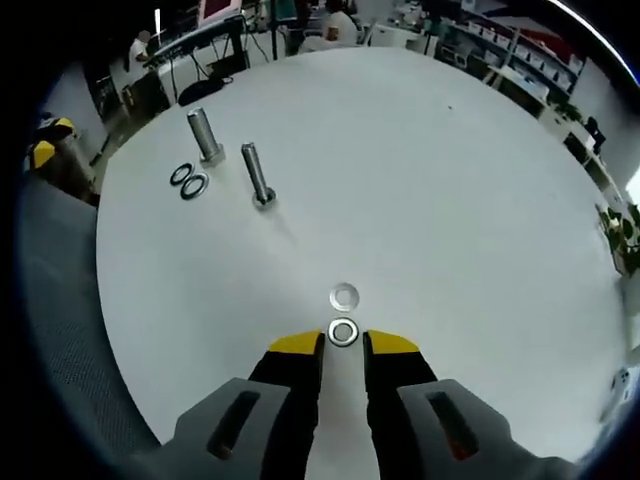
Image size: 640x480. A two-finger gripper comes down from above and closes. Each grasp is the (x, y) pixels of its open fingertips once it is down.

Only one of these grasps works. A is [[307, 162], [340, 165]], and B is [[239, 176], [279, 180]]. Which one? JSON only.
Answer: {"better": "B", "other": "misses"}

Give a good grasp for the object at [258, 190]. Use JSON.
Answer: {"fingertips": [[245, 171], [278, 177]]}

